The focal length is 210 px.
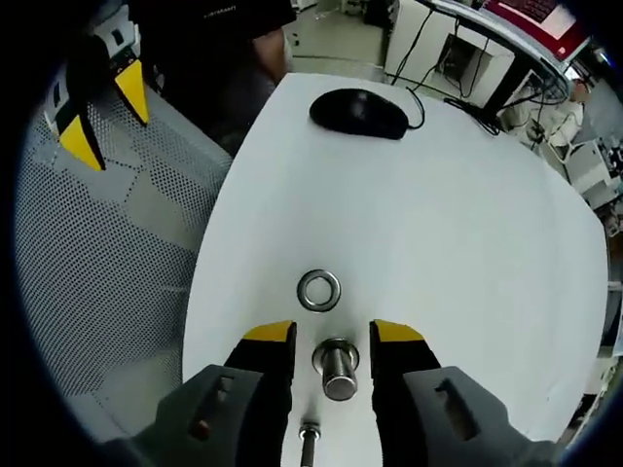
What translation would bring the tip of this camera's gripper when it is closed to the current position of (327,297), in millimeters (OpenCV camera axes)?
(-8, -1, 37)

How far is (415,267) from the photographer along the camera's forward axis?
171mm

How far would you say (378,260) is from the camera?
0.173 metres

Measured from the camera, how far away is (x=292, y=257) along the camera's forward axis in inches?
6.91

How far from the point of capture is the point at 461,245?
0.175 meters

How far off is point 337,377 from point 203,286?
0.486 feet

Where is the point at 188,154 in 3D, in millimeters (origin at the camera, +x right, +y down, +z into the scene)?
(-138, -80, 166)

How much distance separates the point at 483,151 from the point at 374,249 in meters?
0.229

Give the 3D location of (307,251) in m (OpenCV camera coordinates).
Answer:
(-0.014, 0.017, 0.177)

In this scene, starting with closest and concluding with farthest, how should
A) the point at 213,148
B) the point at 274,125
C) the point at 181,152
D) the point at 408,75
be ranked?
the point at 181,152 → the point at 213,148 → the point at 274,125 → the point at 408,75

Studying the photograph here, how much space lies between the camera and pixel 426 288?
16.5cm

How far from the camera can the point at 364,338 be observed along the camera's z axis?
15.5 centimetres

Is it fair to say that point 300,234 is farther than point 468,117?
No

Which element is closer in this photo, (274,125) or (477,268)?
(477,268)

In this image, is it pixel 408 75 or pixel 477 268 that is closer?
pixel 477 268

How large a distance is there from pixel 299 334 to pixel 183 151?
0.676 ft

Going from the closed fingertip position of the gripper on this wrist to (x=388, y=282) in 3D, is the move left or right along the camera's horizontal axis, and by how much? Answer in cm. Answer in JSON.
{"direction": "right", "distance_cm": 4.5}

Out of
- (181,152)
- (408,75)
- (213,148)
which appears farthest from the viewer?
(408,75)

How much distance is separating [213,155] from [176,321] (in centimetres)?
19.6

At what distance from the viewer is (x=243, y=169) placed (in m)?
0.203

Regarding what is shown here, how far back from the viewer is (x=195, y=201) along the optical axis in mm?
190

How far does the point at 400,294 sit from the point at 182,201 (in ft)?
0.758

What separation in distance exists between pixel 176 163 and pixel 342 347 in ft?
0.745

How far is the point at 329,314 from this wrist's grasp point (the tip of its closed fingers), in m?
0.037

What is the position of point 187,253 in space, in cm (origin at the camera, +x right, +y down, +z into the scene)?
(-15.2, 2.4, 19.3)

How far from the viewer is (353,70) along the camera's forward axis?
1395mm

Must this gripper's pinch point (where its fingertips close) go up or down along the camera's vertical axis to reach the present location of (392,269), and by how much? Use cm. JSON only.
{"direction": "up", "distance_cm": 2.3}
